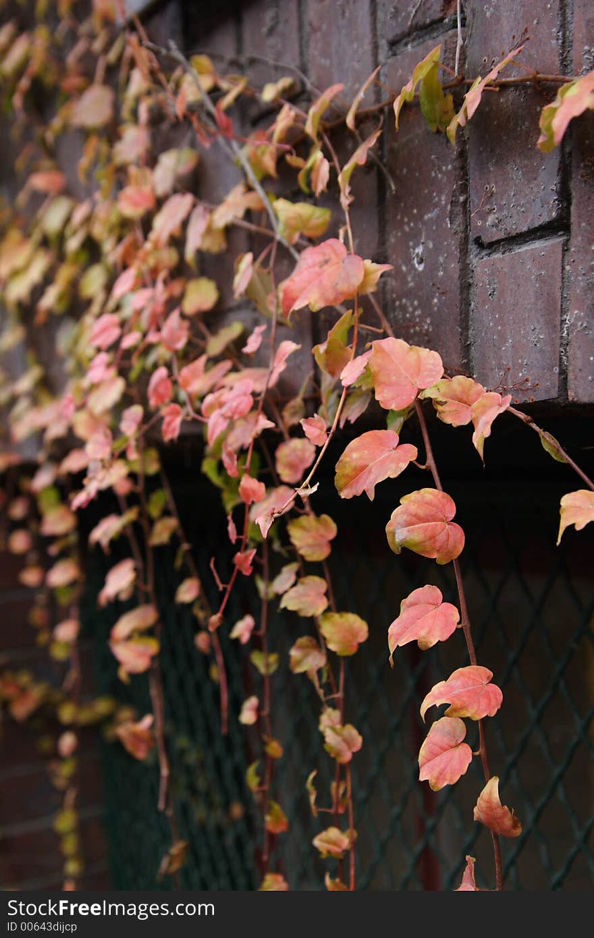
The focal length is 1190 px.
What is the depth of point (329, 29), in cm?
73.3
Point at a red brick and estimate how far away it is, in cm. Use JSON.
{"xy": [424, 223], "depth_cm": 66.9}
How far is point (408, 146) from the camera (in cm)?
67.5
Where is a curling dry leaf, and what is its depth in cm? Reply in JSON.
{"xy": [476, 96], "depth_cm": 58.7}
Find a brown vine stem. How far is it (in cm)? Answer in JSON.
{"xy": [468, 631], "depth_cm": 59.1}
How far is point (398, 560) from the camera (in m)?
0.90
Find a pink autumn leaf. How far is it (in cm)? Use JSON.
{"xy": [466, 694], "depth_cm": 57.7}
